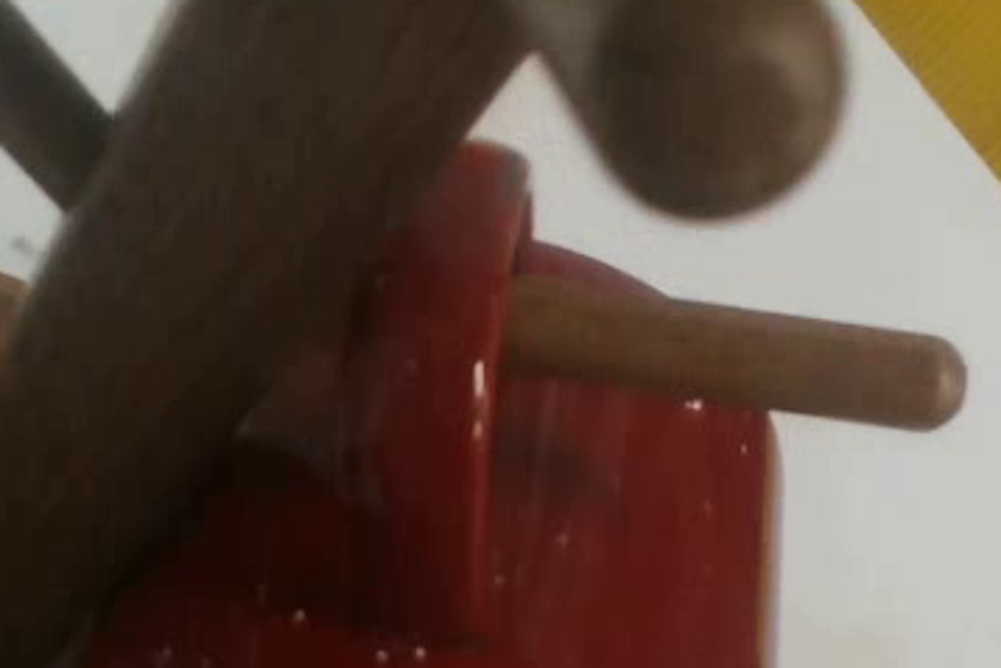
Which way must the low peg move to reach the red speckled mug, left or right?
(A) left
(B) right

A

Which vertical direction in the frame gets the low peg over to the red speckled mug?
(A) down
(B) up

A

